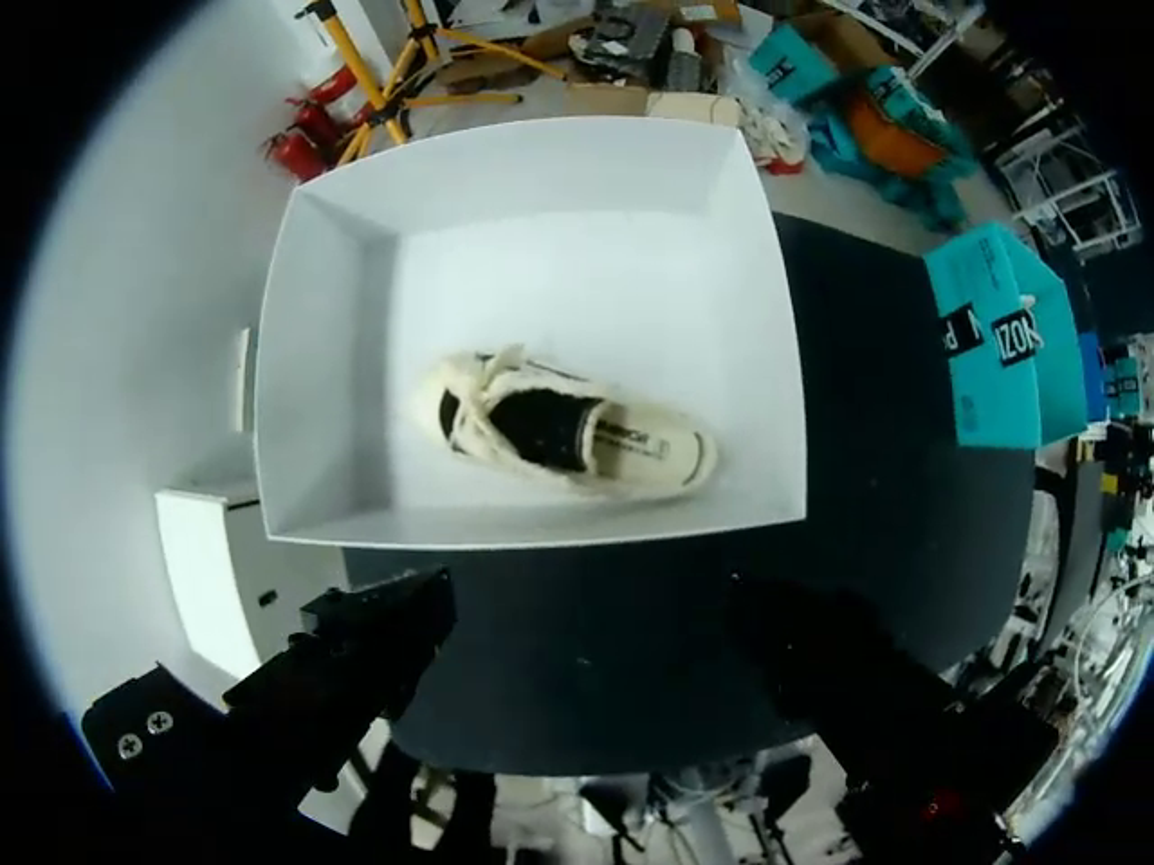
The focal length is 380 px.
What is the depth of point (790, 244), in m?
0.345
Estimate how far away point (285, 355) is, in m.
0.234
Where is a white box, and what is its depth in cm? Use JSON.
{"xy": [606, 244], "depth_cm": 33.8}
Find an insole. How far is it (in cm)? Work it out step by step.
Pixel: (642, 446)
Edges: (643, 484), (653, 409)
Size in pixels = √((653 − 643)² + (484 − 409)²) = 76 px
Actual size ≈ 6.5 cm
Depth = focal length × actual size / size in pixels = 380 × 6.5 / 76 = 32.5 cm
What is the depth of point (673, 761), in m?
0.350
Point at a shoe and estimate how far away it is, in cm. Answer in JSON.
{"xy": [518, 415], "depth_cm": 27.5}
